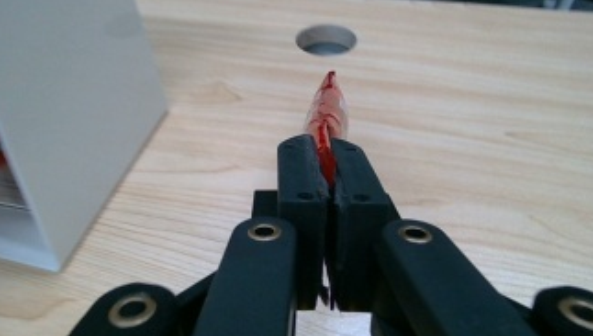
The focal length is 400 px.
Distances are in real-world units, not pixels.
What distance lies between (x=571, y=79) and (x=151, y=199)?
293 millimetres

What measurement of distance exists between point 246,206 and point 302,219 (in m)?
0.138

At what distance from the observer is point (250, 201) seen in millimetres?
217

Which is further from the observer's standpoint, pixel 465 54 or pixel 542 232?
pixel 465 54

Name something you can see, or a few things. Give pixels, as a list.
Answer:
- thin red packet (327, 118)

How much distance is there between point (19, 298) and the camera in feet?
0.597

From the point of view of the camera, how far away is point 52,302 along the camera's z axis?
0.593 feet

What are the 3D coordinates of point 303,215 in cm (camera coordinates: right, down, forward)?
(0.1, 0.9, 8.0)

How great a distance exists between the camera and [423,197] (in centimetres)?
21.6

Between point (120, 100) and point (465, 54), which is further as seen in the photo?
point (465, 54)

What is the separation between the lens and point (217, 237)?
0.202m

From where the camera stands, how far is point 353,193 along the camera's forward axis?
0.082m

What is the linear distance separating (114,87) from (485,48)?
10.68 inches

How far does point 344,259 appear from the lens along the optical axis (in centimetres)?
8.2

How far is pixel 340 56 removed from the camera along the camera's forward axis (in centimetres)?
31.0

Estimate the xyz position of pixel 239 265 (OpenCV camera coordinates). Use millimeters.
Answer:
(-9, 16, 65)

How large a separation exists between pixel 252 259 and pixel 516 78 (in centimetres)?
28.6

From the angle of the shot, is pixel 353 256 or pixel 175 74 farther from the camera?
pixel 175 74
